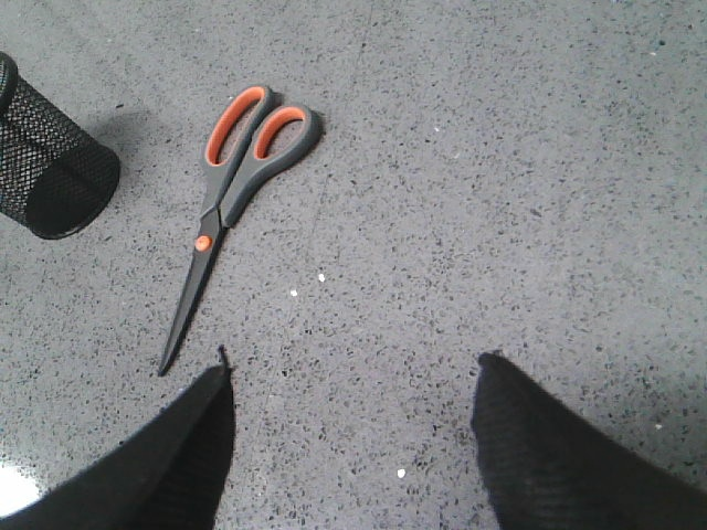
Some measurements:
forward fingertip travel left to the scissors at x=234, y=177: 9.6 in.
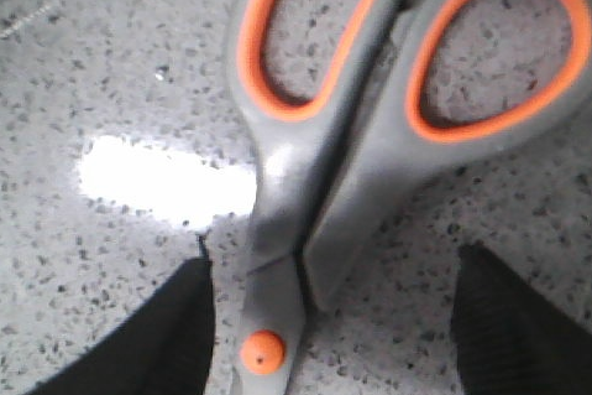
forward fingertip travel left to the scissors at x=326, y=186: 0.8 in.
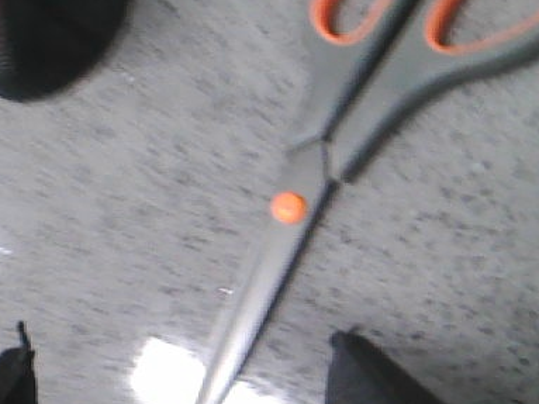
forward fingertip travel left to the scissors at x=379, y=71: 4.2 in.
